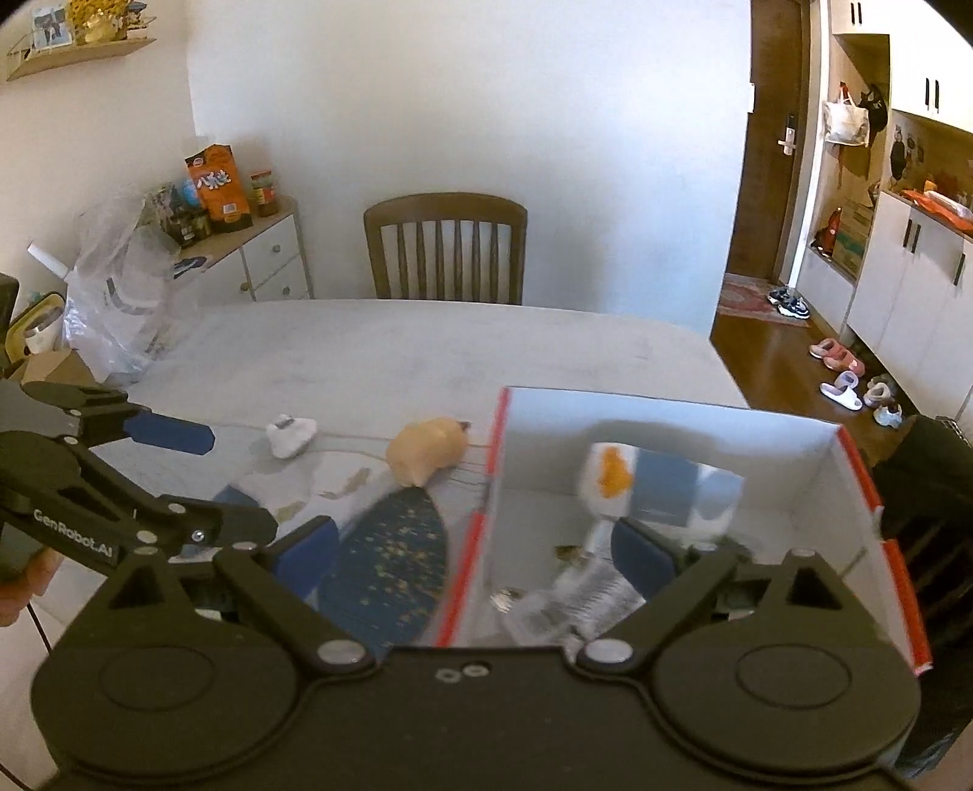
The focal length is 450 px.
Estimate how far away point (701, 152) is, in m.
0.934
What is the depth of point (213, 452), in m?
0.427
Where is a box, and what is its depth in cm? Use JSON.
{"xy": [675, 419], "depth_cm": 30.8}
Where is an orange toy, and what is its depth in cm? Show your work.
Position in the image: (425, 457)
Edges: (391, 471), (466, 422)
Size in pixels = sqrt((466 - 391)^2 + (471 - 422)^2) = 90 px
True size ≈ 7.9 cm
Depth = focal length * true size / size in pixels = 450 * 7.9 / 90 = 39.5 cm
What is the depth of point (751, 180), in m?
2.129
